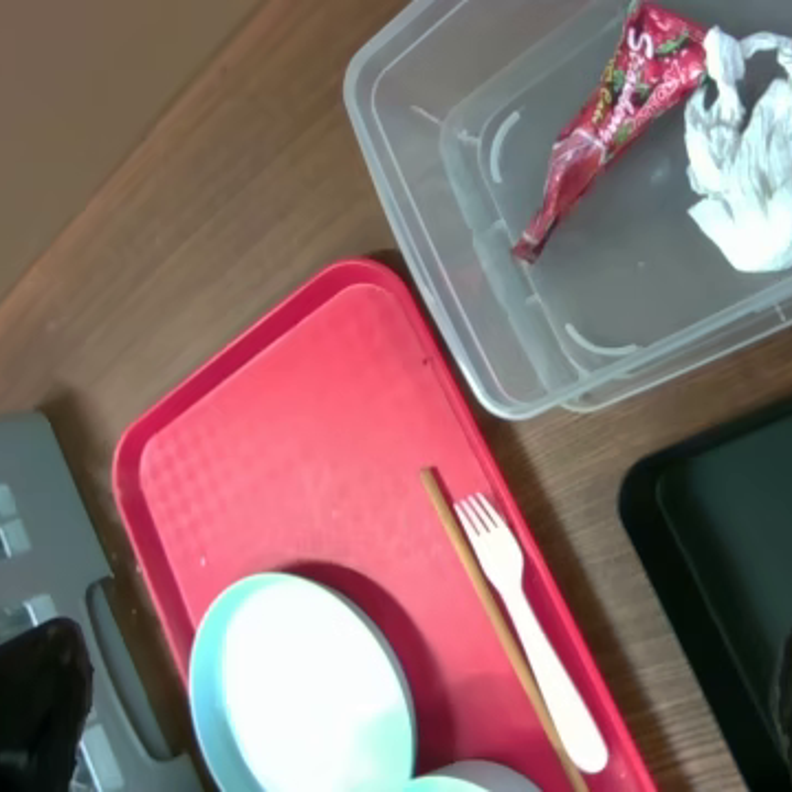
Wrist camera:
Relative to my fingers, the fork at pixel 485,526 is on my right.
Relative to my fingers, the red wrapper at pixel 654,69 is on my right.
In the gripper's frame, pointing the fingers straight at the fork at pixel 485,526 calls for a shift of 29 millimeters to the right and 165 millimeters down.
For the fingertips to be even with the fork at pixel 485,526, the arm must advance 266 millimeters.
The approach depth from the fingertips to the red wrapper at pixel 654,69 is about 306 millimeters.
